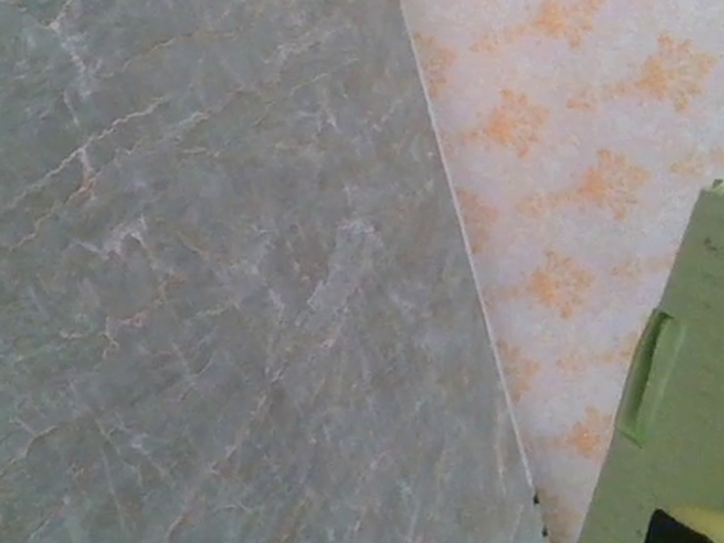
Of point x=402, y=406 and point x=581, y=249, nearest the camera position is point x=402, y=406.
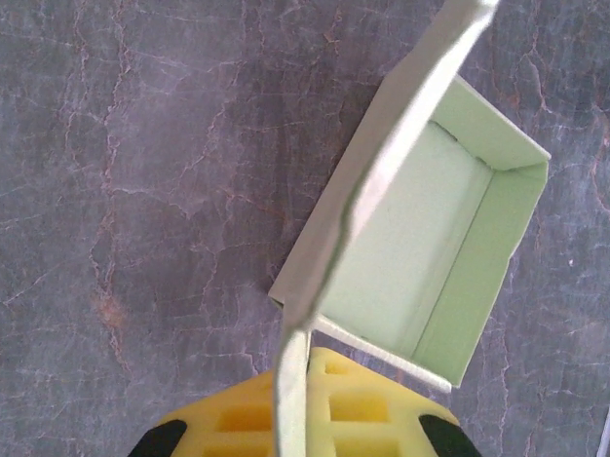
Of point x=67, y=214 and point x=265, y=125, nearest the camera position is point x=67, y=214.
